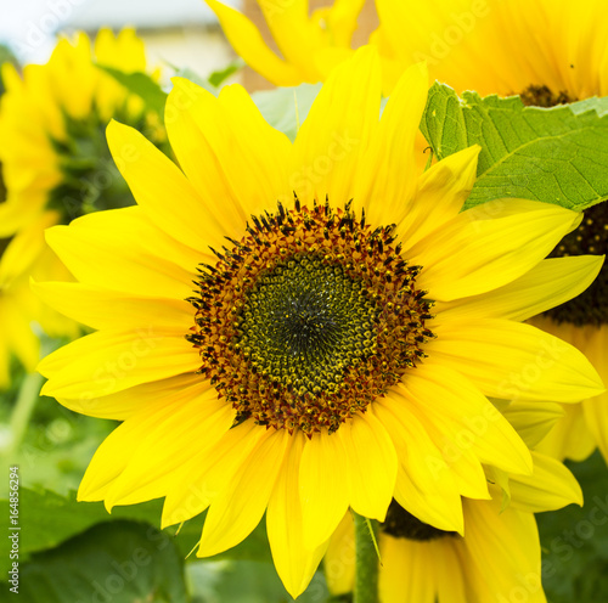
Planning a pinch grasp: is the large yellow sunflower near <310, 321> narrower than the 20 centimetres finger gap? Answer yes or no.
Yes.
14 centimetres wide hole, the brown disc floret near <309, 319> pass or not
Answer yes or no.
Yes.
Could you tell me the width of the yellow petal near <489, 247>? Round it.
2 centimetres.
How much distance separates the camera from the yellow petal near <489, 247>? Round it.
32 centimetres.
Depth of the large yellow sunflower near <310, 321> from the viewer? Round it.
35 centimetres.
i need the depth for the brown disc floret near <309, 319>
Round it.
35 centimetres.
